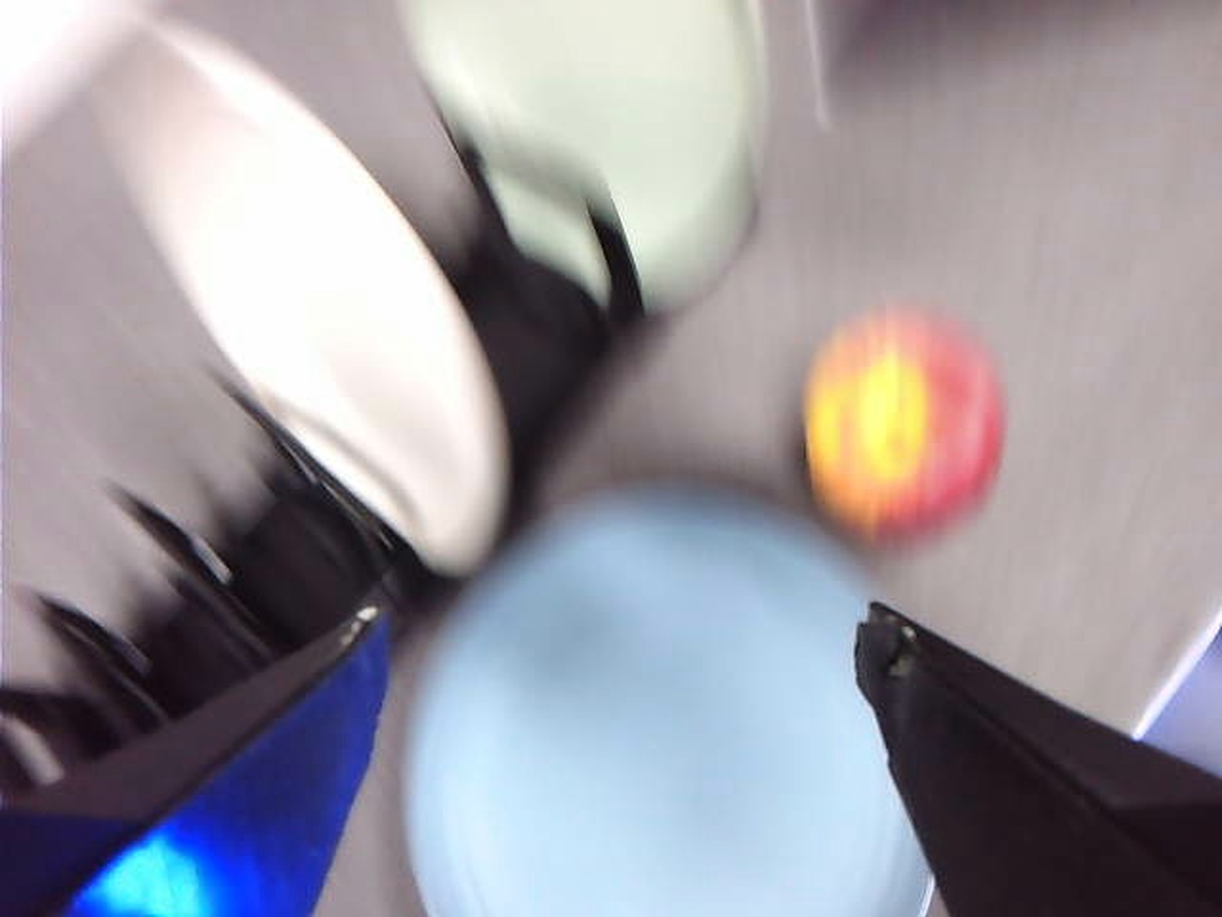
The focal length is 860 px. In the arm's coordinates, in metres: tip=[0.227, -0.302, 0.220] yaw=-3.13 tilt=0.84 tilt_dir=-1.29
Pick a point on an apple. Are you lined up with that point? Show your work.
Apple: pixel (902, 423)
Where the gripper would land if it went straight down: (794, 773)
Error right in the image ≈ 0.052 m
Error up in the image ≈ 0.096 m
Image right, in the arm's axes = (cos(yaw), sin(yaw)) = (cos(-3.13), sin(-3.13)) = (-1.000, -0.012)
Image up, in the arm's axes = (-sin(yaw), cos(yaw)) = (0.012, -1.000)
Move = error right * image right + error up * image up = 0.052 * (-1.000, -0.012) + 0.096 * (0.012, -1.000) = (-0.051, -0.097) m
Target = tip + move = (0.227, -0.302) + (-0.051, -0.097) = (0.176, -0.399) m
Distance to move = sqrt((-0.051)^2 + (-0.097)^2) = 0.110 m
Lined up (within 0.02 m)? 0.110 >= 0.02, so no
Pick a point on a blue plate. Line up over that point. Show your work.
Blue plate: pixel (650, 747)
Where the gripper would land if it went straight down: (794, 773)
Error right in the image ≈ -0.053 m
Error up in the image ≈ 0.011 m
Image right, in the arm's axes = (cos(yaw), sin(yaw)) = (cos(-3.13), sin(-3.13)) = (-1.000, -0.012)
Image up, in the arm's axes = (-sin(yaw), cos(yaw)) = (0.012, -1.000)
Move = error right * image right + error up * image up = -0.053 * (-1.000, -0.012) + 0.011 * (0.012, -1.000) = (0.053, -0.010) m
Target = tip + move = (0.227, -0.302) + (0.053, -0.010) = (0.280, -0.312) m
Distance to move = sqrt(0.053^2 + (-0.010)^2) = 0.054 m
Lined up already (within 0.02 m)? 0.054 >= 0.02, so no
